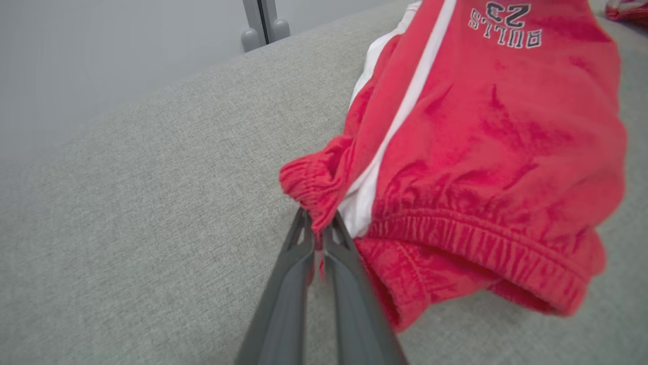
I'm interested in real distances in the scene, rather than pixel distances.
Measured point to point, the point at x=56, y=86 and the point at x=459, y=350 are 26 inches apart.
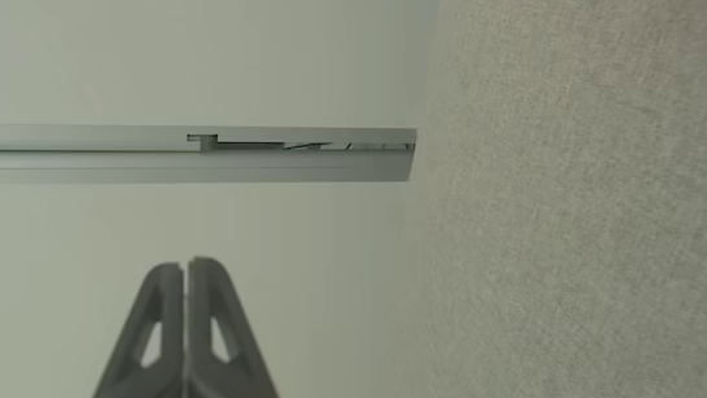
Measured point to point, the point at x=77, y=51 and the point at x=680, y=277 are 24 inches apart.
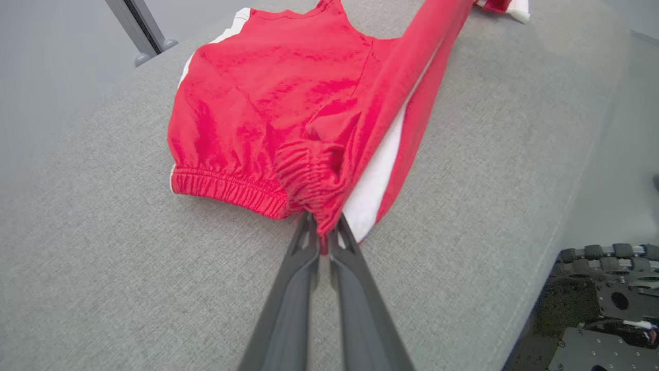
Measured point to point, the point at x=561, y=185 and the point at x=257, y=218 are 10 inches apart.
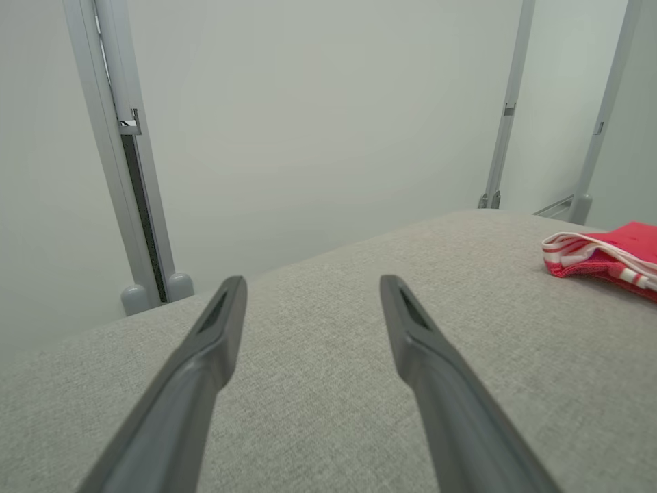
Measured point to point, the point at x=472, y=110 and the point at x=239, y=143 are 27 inches apart.
